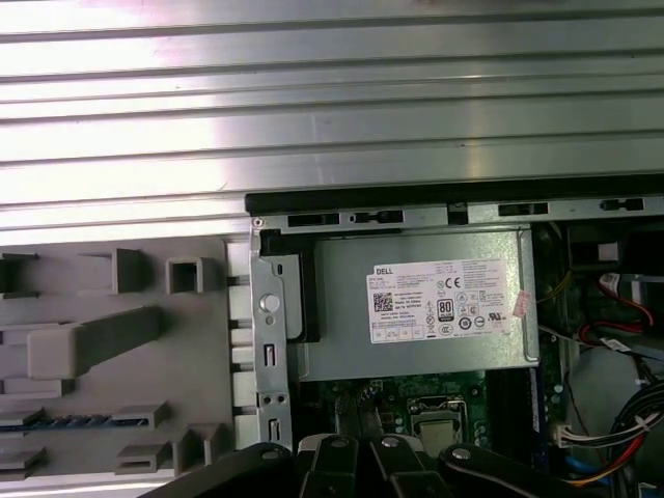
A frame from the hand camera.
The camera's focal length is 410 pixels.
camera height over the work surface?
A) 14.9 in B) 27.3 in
A
